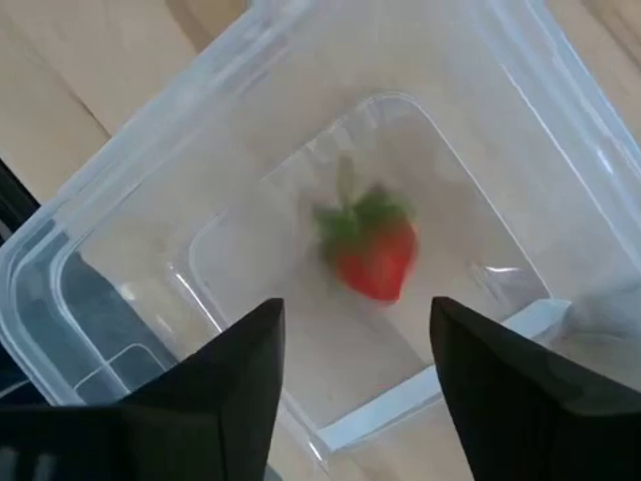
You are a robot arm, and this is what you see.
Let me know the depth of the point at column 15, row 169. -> 19.9 cm
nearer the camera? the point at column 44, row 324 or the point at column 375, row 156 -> the point at column 44, row 324
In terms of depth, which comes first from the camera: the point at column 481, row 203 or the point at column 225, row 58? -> the point at column 225, row 58
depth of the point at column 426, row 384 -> 18.5 cm
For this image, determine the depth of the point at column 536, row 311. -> 17.0 cm
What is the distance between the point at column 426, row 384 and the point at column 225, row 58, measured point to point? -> 14.9 cm
